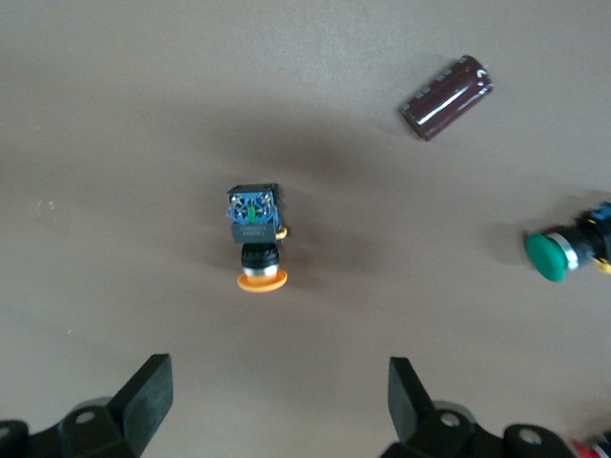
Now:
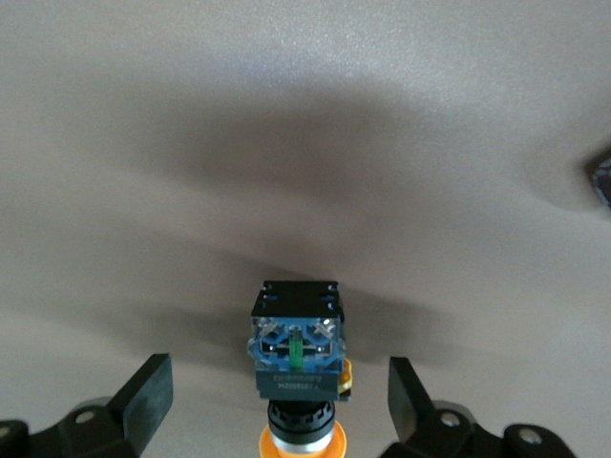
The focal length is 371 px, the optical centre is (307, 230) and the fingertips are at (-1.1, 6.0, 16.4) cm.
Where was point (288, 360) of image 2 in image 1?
[247, 219]
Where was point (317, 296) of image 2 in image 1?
[263, 186]
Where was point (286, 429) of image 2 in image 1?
[250, 261]
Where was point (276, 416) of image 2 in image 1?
[244, 256]
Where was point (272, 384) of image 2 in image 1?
[240, 233]
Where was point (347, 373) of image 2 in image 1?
[283, 230]
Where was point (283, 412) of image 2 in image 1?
[247, 252]
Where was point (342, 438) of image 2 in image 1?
[284, 275]
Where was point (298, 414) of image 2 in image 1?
[255, 251]
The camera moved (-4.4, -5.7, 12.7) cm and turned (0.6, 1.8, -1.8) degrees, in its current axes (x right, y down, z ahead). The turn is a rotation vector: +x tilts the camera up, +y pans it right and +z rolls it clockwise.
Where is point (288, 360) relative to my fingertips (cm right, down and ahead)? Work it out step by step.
In image 1: (247, 219)
Lens distortion: small
Corrected for the turn = (247, 219) rotated by (-0.6, -1.8, 1.8) degrees = (235, 221)
Shift in y = 221 - 360 = -139 px
Pixels from centre = 221 - 230 = -9 px
Depth = (focal length · move down - pixels from centre · move ahead) / shift = (371 · (-5.7) - (-9) · 12.7) / (-139) = (-2114.7 - (-114.3)) / (-139) = -2000.4 / (-139) = 14.4 cm
Right of the camera = (x - centre x) · depth / focal length = (288 - 307) · 14.4 / 371 = -0.7 cm
Down from the camera = (y - centre y) · depth / focal length = (360 - 230) · 14.4 / 371 = 5.0 cm
From the fingertips = (right, down, depth) - fingertips = (-0.7, 5.0, 14.4) - (-1.1, 6.0, 16.4) = (0.4, -1.0, -2.0) cm
Between the fingers? maybe
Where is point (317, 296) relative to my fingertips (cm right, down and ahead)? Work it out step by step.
In image 1: (263, 186)
Lens distortion: small
Corrected for the turn = (263, 186) rotated by (-0.6, -1.8, 1.8) degrees = (253, 188)
Shift in y = 188 - 296 = -108 px
Pixels from centre = 188 - 230 = -42 px
Depth = (focal length · move down - pixels from centre · move ahead) / shift = (371 · (-5.7) - (-42) · 12.7) / (-108) = (-2114.7 - (-533.4)) / (-108) = -1581.3 / (-108) = 14.6 cm
Right of the camera = (x - centre x) · depth / focal length = (317 - 307) · 14.6 / 371 = 0.4 cm
Down from the camera = (y - centre y) · depth / focal length = (296 - 230) · 14.6 / 371 = 2.6 cm
From the fingertips = (right, down, depth) - fingertips = (0.4, 2.6, 14.6) - (-1.1, 6.0, 16.4) = (1.5, -3.4, -1.8) cm
Between the fingers? no
